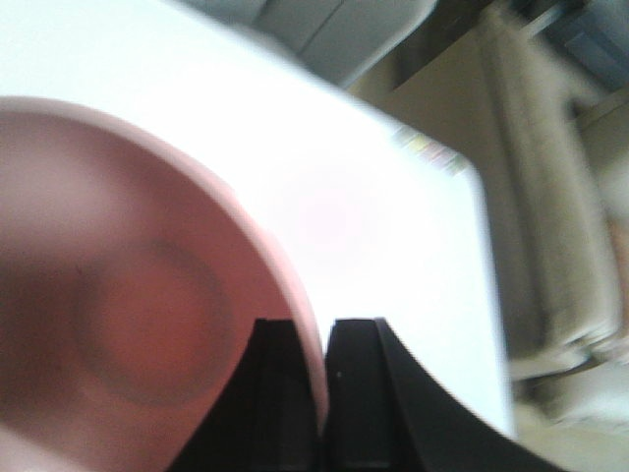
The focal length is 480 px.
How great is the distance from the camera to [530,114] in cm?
126.7

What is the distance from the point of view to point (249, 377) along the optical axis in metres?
0.094

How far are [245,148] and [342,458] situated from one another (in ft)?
1.644

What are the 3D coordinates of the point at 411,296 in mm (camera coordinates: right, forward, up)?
(129, 628, -93)

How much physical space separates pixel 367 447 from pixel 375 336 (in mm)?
32

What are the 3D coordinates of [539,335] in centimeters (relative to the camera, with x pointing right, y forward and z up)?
(48.2, 103.3, -23.6)

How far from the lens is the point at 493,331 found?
701 mm

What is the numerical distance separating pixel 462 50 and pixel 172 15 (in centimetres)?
118.1

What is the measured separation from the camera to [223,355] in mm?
166

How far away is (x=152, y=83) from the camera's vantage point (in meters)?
0.514

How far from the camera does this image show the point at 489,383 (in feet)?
2.137

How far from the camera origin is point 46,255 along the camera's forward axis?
0.520 ft

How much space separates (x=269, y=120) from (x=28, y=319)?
46.4 cm

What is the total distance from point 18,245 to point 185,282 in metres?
0.052

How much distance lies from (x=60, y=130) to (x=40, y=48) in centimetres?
40.1

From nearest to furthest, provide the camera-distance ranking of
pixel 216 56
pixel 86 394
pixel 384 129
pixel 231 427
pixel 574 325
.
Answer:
pixel 231 427 → pixel 86 394 → pixel 216 56 → pixel 384 129 → pixel 574 325

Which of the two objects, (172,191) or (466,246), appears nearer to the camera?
(172,191)

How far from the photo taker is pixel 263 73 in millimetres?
619

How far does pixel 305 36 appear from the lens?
1085 mm

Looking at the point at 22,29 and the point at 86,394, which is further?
the point at 22,29

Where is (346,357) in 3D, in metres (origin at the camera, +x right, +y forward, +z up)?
(0.007, 0.100, -0.027)

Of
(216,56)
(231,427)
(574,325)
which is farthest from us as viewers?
(574,325)

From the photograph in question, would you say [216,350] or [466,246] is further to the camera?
[466,246]
